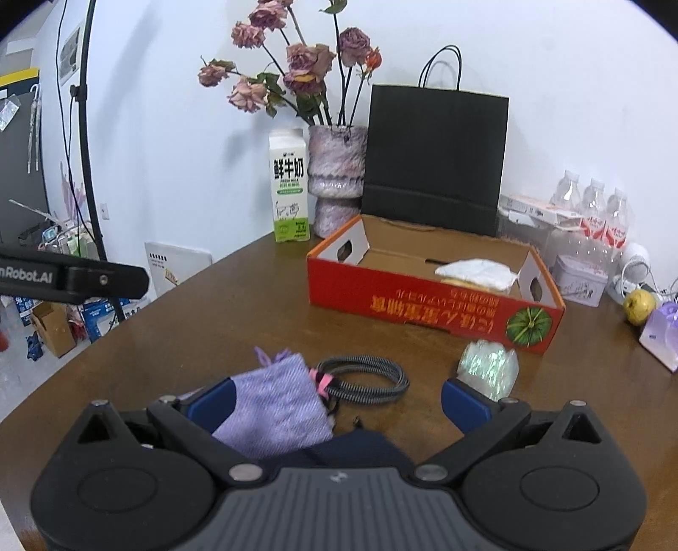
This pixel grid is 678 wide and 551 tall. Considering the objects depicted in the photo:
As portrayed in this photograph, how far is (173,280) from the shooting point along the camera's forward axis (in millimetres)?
1141

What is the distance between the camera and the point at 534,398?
27.7 centimetres

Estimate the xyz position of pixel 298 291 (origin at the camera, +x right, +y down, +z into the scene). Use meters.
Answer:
(-0.060, -0.020, 0.463)

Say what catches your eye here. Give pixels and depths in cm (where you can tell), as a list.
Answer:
- coiled braided cable [365,377]
- black paper bag [437,161]: 49.0 cm
- milk carton [290,191]: 59.0 cm
- crumpled iridescent wrapper [487,365]: 25.7 cm
- open red cardboard box [415,301]: 36.7 cm
- lilac fabric pouch [278,407]: 20.9 cm

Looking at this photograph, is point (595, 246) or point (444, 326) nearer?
point (444, 326)

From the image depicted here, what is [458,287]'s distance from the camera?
337mm

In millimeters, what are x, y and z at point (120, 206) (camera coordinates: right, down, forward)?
(-983, -444, 1117)

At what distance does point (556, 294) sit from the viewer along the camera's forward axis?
0.329 meters

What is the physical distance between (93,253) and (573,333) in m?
1.965

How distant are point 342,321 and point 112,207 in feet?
4.595

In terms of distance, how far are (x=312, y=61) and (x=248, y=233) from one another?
0.568m

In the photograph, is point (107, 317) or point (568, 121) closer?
point (568, 121)

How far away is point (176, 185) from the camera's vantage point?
0.918 meters

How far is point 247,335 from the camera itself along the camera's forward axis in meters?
0.370

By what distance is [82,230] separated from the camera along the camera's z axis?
1.204 m

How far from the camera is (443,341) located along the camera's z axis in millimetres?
361

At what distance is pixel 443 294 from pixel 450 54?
0.517 meters

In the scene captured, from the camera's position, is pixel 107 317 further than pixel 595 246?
Yes
